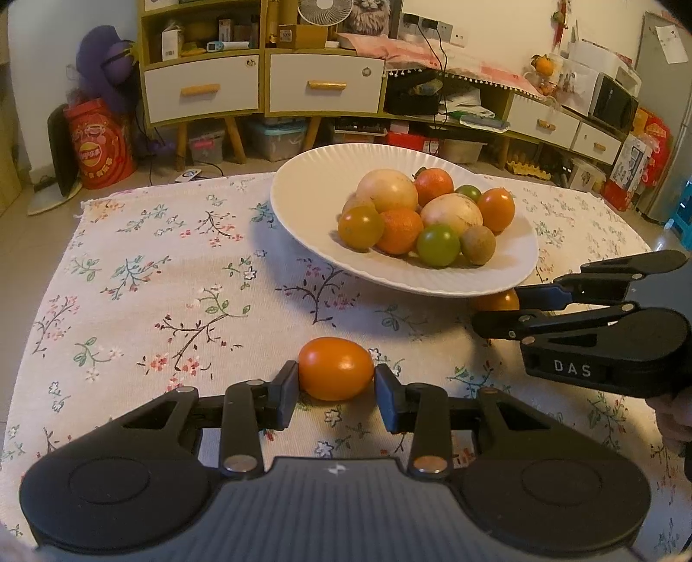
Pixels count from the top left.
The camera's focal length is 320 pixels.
Measured from the camera, the red bag seen at (97,143) sits behind the white plate seen at (312,216) by 56.5 centimeters.
Measured from the camera, point (220,170) sits behind the flowered tablecloth seen at (152,281) by 77.1 centimeters.
Measured from the camera, point (101,278) sits behind the orange tomato seen at (335,368) by 5.4 centimeters.
